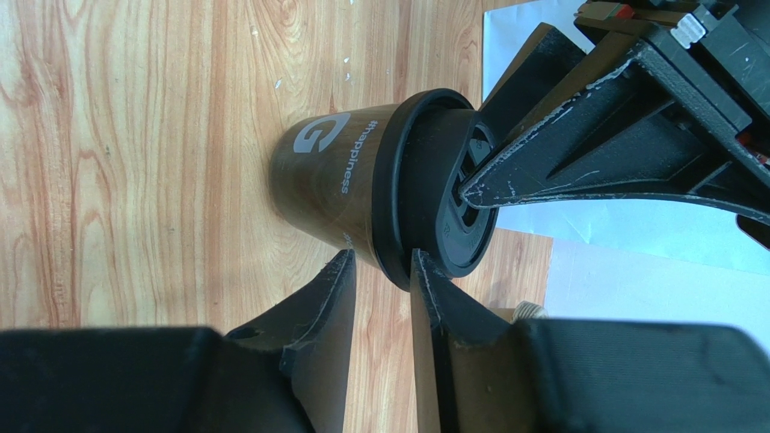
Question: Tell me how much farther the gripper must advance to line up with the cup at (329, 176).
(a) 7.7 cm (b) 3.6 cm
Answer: (b) 3.6 cm

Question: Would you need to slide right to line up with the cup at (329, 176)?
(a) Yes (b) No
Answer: (b) No

